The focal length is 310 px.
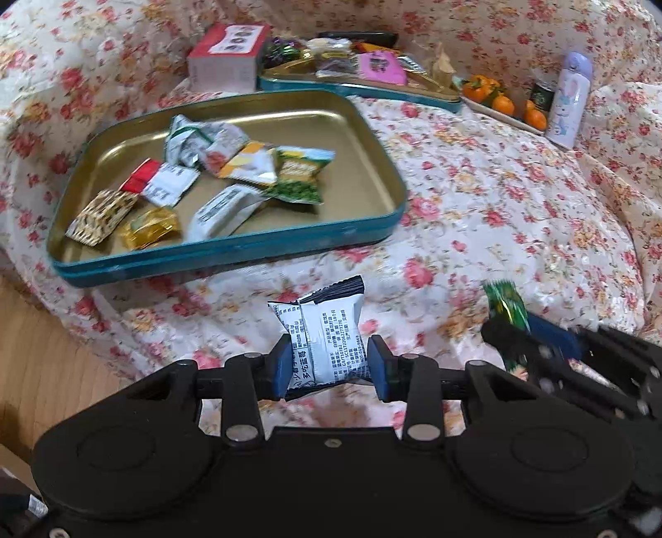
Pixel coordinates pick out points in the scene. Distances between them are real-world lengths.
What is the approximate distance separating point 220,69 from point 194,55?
45 millimetres

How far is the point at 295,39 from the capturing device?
0.380 meters

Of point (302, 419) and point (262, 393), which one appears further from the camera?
point (302, 419)

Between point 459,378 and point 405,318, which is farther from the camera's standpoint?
point 405,318

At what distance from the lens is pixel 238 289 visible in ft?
0.744

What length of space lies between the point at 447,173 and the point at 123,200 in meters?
0.333

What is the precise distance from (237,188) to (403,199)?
13.8 centimetres

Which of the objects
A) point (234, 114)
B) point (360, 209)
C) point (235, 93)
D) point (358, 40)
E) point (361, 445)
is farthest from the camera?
point (358, 40)

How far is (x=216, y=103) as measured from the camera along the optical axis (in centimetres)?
29.6

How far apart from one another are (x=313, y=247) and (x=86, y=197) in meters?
0.247

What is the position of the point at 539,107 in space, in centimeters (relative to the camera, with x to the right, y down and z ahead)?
(40.0, -31.7, 44.1)

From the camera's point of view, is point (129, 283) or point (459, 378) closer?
point (459, 378)

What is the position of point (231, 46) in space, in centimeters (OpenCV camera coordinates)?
(-14.4, -31.2, 33.1)

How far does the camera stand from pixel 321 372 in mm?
141

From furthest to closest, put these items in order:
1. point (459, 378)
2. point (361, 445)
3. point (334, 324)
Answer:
point (334, 324)
point (459, 378)
point (361, 445)

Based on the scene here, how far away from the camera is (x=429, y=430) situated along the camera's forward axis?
0.060 metres

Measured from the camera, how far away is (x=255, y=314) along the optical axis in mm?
241

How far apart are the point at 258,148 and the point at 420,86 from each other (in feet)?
0.942

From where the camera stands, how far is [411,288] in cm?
23.8

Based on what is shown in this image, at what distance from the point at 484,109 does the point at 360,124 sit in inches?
10.35

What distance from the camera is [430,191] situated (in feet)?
0.972

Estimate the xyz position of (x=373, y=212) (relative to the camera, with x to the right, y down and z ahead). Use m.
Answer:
(0.035, -0.051, 0.271)

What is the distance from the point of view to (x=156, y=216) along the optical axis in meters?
0.216
